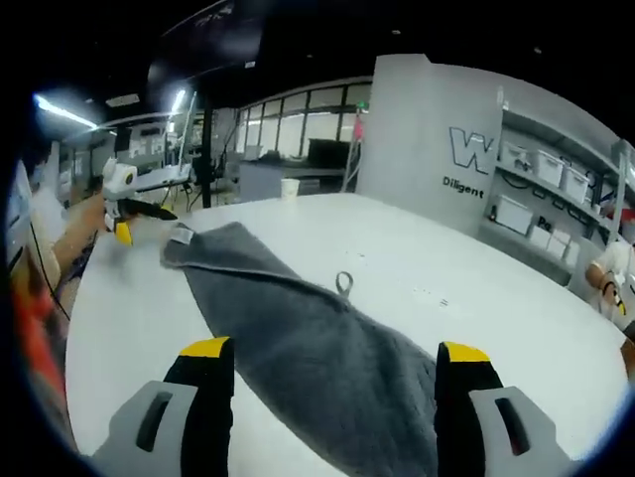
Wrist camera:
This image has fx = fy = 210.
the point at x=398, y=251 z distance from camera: 0.52 metres
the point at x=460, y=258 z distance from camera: 0.55 metres
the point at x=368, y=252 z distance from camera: 0.49 metres
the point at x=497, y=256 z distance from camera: 0.62 metres
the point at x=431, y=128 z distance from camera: 2.04 metres
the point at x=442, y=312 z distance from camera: 0.32 metres
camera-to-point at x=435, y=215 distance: 2.36 metres
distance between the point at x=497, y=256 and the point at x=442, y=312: 0.56 metres
